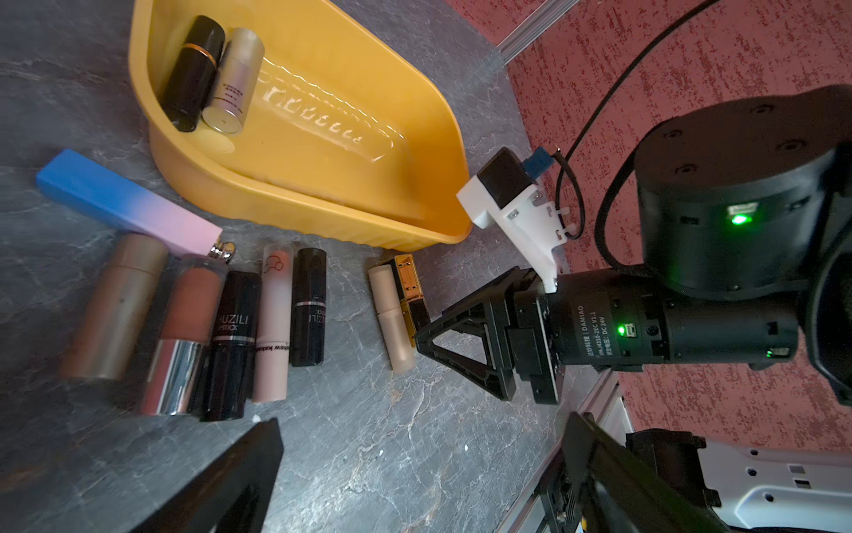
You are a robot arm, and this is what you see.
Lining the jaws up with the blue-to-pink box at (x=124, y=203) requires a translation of 148 millimetres to the left and 46 millimetres up.
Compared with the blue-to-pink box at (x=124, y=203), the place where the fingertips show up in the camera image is lower.
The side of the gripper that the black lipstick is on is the left.
